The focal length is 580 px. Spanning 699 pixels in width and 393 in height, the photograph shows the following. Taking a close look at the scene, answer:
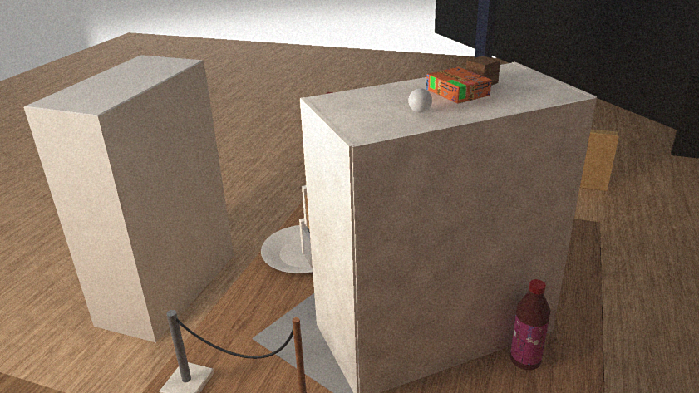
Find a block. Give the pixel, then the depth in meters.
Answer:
(484,67), 1.056 meters

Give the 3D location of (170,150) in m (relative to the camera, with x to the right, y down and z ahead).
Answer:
(-0.679, -0.174, 2.213)

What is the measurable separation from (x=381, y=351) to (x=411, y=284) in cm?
15.0

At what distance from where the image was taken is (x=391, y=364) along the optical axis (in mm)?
1125

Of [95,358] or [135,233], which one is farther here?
[95,358]

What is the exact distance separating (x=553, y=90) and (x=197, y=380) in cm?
88.5

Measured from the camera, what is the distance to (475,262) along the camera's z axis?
108.8 centimetres

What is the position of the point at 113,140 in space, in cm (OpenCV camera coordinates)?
(-77.5, -18.6, 191.2)

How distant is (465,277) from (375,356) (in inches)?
8.80

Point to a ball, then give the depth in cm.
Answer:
(420, 100), 95.5 cm

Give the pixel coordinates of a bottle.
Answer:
(530, 327)

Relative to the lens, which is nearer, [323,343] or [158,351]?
[323,343]

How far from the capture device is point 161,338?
2328 mm

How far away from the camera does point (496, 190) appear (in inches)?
40.33

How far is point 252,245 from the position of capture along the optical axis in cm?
288.1

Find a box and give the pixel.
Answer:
[458, 85]

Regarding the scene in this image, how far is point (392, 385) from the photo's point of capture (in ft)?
3.792

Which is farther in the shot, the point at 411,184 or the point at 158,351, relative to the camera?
the point at 158,351

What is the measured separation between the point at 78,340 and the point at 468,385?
177.6 centimetres

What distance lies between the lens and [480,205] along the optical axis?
3.366 feet

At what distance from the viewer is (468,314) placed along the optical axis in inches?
45.15
